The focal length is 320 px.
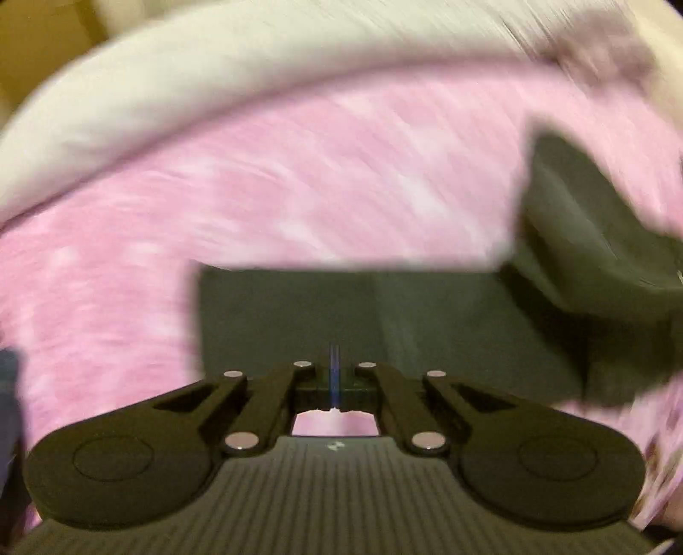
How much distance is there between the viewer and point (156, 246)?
0.994 feet

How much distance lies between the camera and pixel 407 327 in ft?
0.81

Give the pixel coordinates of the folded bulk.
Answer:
(589, 239)

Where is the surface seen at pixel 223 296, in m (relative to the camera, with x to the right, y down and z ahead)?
(-0.100, 0.016, 0.273)

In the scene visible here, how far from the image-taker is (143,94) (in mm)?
355

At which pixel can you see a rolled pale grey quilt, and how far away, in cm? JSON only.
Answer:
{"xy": [214, 86], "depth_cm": 38.2}

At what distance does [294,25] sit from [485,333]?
1.553 feet

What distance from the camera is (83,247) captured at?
31.5cm

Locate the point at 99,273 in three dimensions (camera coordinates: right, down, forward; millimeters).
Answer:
(-274, -6, 294)

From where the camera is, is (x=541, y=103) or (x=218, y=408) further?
(x=541, y=103)

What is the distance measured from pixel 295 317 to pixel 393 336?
8.1cm

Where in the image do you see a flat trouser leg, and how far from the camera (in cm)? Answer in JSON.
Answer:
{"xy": [342, 316], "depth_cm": 25.6}

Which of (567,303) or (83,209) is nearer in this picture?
(567,303)

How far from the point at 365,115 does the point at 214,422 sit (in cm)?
39.6

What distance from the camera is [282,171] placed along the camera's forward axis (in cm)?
33.3

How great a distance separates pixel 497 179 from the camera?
1.011ft

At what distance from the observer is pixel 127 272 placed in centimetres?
29.1

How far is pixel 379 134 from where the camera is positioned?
0.35m

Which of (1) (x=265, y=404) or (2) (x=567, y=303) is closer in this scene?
(1) (x=265, y=404)

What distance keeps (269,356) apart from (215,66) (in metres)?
0.41
